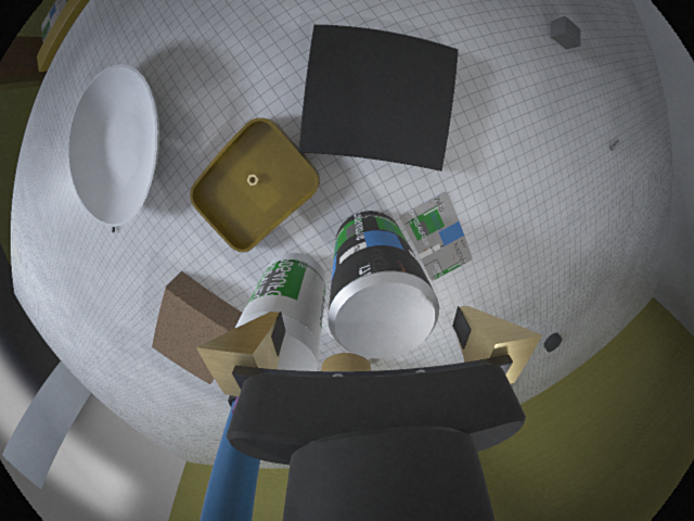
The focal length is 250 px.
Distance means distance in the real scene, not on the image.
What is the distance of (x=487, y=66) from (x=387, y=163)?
14.8cm

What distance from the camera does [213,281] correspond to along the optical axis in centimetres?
26.7

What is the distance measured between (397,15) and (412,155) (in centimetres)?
14.1

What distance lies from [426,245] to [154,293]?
362 millimetres

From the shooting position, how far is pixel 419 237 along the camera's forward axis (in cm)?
24.2

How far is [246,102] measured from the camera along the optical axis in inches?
7.13

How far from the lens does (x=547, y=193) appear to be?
216 millimetres

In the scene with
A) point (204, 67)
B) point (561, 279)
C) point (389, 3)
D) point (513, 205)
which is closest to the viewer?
point (389, 3)

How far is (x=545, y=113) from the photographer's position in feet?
0.571

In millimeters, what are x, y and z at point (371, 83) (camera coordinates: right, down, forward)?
(19, -139, 160)

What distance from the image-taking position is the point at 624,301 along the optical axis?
11.96 inches

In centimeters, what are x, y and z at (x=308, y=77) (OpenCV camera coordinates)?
(-3.0, -14.4, 15.8)

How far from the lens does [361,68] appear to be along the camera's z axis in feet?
0.507

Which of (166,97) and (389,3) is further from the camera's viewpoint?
(166,97)

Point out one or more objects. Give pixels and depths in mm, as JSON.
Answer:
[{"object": "tray", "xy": [261, 200], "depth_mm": 222}, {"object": "bowl", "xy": [114, 144], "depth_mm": 179}, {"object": "bottle", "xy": [298, 306], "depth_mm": 181}, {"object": "card", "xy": [437, 236], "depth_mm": 241}, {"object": "can", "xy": [378, 290], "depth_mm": 125}, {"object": "box", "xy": [377, 96], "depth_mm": 165}]

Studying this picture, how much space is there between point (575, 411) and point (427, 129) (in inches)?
26.25

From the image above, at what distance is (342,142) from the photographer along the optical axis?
0.602ft
